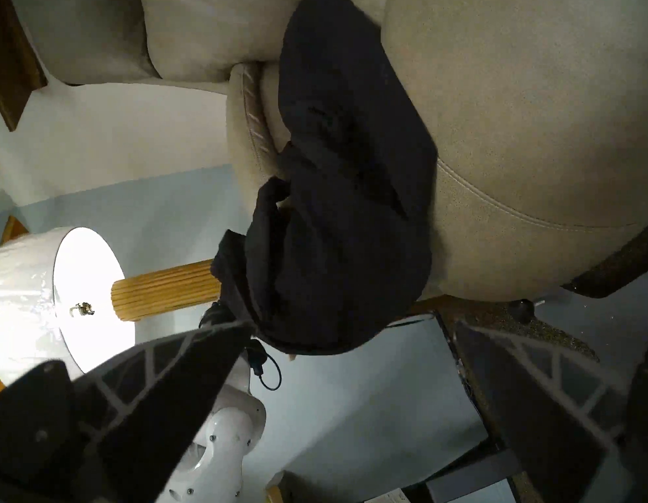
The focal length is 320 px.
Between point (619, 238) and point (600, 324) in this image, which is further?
point (600, 324)

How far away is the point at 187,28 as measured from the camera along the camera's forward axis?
21.51 inches

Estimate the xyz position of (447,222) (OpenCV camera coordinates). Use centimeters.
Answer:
(11.7, -2.7, 29.3)

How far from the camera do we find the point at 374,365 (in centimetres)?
119.1

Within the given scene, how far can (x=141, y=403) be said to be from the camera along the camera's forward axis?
0.069 metres

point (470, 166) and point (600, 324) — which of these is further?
point (600, 324)

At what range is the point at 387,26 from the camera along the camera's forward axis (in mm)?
268

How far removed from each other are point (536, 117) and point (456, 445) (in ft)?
4.005

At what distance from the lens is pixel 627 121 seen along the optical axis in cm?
15.1

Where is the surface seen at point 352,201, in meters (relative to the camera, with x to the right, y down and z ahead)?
(0.025, -0.046, 0.289)

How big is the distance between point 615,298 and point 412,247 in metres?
0.465

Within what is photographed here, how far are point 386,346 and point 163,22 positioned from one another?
1.194 meters

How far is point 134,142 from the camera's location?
54.84 inches

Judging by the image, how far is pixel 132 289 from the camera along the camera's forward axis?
2.792 ft

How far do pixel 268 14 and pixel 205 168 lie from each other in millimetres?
1237

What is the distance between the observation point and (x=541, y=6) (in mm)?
140

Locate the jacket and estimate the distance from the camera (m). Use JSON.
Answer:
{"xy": [343, 196], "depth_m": 0.294}

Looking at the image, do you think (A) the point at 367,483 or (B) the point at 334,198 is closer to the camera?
(B) the point at 334,198
